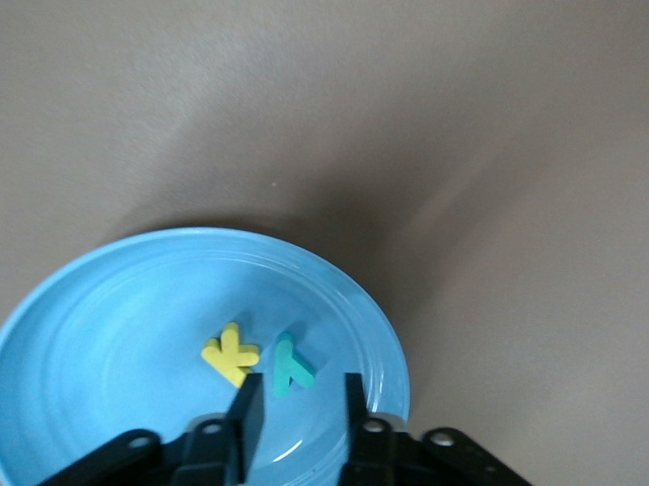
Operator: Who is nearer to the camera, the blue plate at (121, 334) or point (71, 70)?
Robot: point (71, 70)
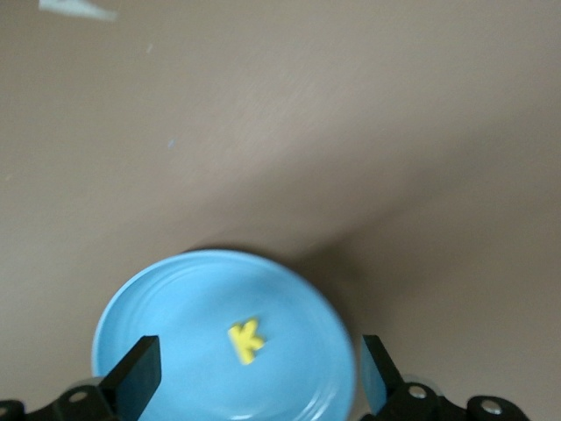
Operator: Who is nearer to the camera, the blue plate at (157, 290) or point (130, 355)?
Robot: point (130, 355)
